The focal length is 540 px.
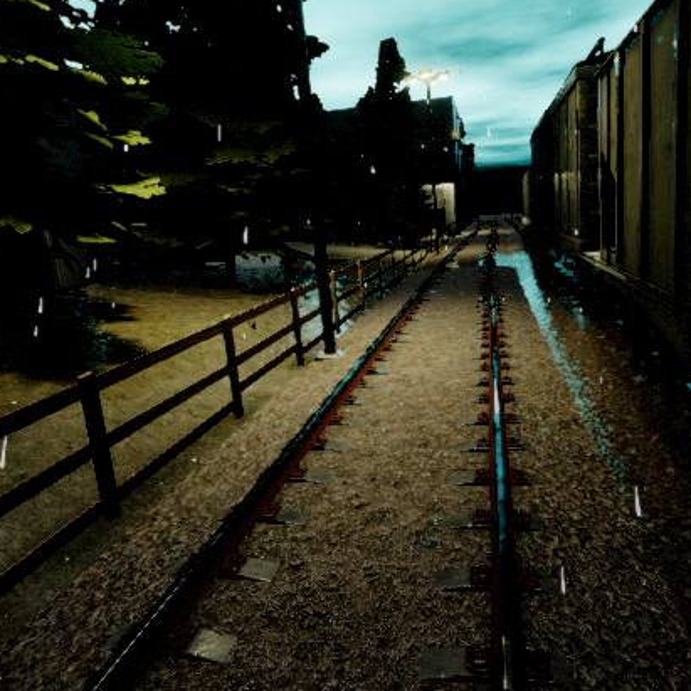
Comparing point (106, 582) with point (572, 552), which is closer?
point (572, 552)

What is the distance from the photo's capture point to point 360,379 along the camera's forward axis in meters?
8.20

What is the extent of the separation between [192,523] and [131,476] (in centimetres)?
111

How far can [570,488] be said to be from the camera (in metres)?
4.66

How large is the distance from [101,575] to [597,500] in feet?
13.2

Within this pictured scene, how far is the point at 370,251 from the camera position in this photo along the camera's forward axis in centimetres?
3089

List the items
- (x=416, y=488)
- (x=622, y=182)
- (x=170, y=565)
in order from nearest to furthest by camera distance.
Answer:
(x=170, y=565) < (x=416, y=488) < (x=622, y=182)

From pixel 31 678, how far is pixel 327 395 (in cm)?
471

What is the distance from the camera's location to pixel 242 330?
1177 cm

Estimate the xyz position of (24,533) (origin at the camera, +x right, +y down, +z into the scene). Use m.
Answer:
(-2.63, 1.55, 4.81)

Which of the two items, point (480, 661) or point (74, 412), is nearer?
point (480, 661)

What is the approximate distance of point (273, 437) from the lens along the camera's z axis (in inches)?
256

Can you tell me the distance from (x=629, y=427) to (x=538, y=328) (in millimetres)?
5341

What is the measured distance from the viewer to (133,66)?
8.87 m

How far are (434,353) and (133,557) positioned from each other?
6033 mm

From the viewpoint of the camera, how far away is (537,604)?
3.34 meters

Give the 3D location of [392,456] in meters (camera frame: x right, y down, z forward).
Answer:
(0.51, 1.15, 5.64)

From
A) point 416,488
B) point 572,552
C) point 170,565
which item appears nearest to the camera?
point 572,552

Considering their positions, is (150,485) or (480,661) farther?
(150,485)

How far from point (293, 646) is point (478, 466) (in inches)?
99.0

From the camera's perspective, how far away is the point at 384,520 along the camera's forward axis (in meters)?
4.51

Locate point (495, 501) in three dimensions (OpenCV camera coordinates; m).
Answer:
(1.25, 1.28, 4.41)

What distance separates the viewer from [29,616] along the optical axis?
419cm
